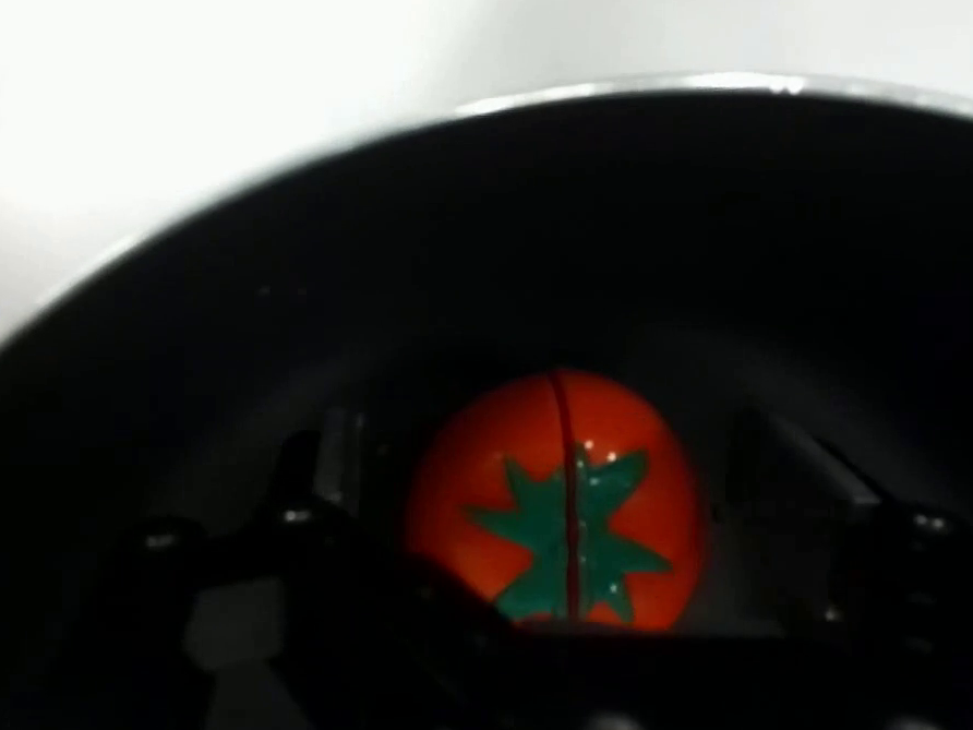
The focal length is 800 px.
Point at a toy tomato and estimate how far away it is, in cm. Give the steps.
Position in the image: (555, 500)
Edges: (413, 485), (699, 507)
Apparent size = sqrt((699 - 413)**2 + (507 - 485)**2) = 287 px
Physical size ~ 5.3 cm
Distance from the camera = focal length * physical size / apparent size = 800 * 5.3 / 287 = 14.8 cm
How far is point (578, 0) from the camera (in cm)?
19.5
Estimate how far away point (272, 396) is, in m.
0.173
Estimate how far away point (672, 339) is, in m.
0.179
